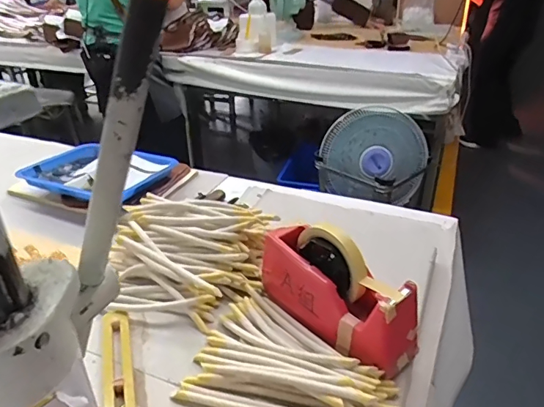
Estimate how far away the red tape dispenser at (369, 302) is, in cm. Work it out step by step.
Edge pixels: (264, 240), (417, 347)
Real size: about 22.2 cm
Apparent size = sqrt((417 - 264)^2 + (347 - 240)^2) = 187 px
Focal length: about 460 px
Distance = focal length * real size / apparent size = 460 * 22.2 / 187 = 54.6 cm
